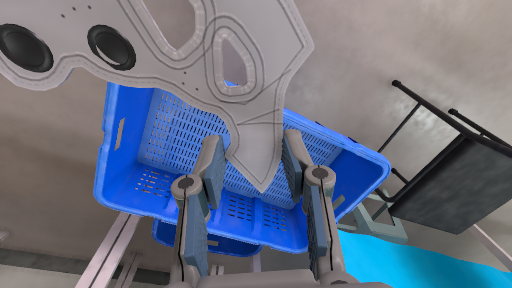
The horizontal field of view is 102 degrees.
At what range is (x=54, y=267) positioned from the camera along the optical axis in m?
1.543

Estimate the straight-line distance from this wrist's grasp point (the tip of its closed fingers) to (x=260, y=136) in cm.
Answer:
1.5

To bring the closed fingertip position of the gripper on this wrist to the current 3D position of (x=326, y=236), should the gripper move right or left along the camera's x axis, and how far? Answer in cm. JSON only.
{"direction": "right", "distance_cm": 2.7}

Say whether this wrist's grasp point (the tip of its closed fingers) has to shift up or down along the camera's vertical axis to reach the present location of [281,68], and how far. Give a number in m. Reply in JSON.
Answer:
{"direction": "up", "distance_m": 0.052}

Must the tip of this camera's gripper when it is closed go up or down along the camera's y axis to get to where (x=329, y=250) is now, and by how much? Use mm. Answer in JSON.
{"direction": "down", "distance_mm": 28}

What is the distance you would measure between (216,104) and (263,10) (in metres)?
0.056

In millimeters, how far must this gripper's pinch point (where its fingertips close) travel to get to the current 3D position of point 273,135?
20

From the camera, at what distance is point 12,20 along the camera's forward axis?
98mm

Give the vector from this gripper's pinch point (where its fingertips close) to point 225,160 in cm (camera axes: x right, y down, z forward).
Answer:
(-2.0, 0.2, 1.3)

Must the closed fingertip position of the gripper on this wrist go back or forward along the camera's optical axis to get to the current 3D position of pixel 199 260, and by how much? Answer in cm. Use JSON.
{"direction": "back", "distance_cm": 5.9}

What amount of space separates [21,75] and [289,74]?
5.59 inches

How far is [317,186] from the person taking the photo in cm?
9.5

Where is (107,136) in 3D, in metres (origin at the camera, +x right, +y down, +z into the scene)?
(-0.315, -0.016, 0.440)

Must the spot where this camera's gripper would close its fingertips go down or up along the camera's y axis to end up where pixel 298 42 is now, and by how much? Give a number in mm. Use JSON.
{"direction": "up", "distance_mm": 63}

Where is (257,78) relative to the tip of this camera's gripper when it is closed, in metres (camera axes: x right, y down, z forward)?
(0.003, -0.047, -0.017)

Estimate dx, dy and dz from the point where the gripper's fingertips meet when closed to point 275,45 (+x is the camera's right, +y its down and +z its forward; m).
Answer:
(0.012, -0.062, -0.026)

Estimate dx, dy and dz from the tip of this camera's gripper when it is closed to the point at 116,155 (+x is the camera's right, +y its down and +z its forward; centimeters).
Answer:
(-34.1, 1.9, 37.4)

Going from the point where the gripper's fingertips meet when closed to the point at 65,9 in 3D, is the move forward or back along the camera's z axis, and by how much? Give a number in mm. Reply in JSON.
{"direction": "back", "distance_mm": 38}

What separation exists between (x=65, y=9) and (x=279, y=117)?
0.391 feet

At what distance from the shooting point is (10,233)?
4.701 feet
